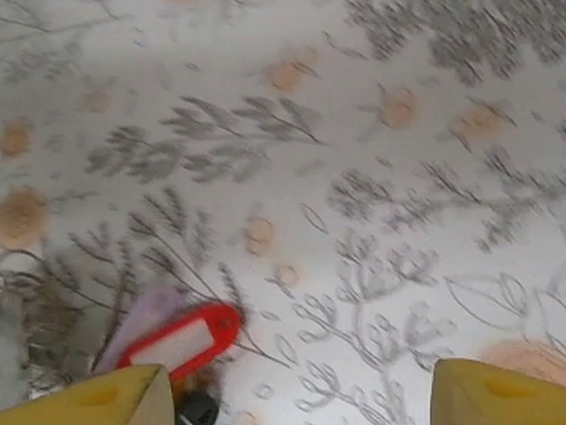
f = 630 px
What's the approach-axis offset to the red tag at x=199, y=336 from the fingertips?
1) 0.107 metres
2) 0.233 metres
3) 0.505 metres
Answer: 1)
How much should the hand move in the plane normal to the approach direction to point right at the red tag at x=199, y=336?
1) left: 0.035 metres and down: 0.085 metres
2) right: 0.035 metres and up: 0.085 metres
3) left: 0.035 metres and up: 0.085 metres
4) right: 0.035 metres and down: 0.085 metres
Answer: 1)
